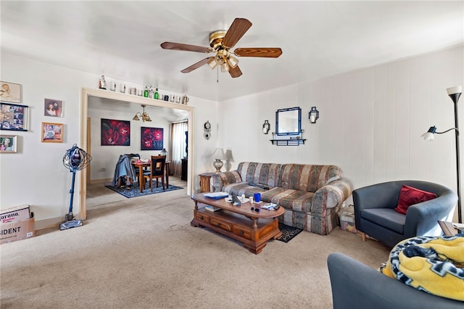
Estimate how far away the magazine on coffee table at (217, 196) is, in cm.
299.2
